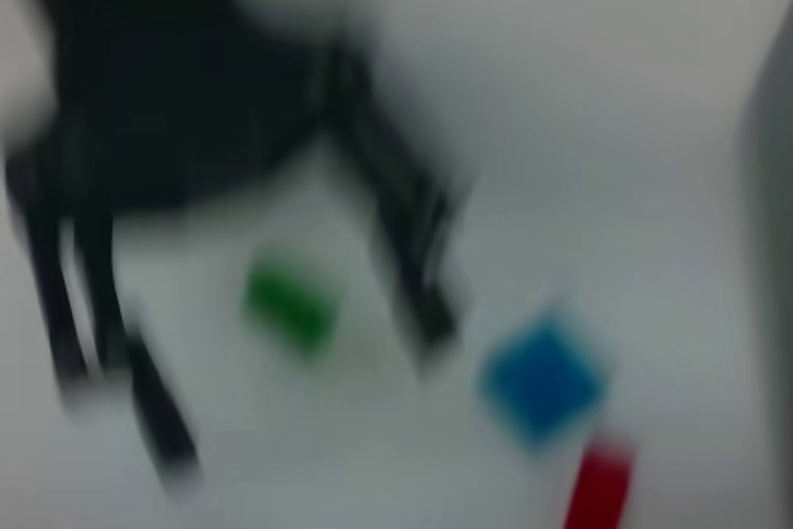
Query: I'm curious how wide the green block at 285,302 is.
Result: Around 0.9 inches, I'd say.
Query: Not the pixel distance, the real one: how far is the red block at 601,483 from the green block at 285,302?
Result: ~4.7 inches
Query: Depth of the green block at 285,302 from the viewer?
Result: Depth: 14.8 inches.
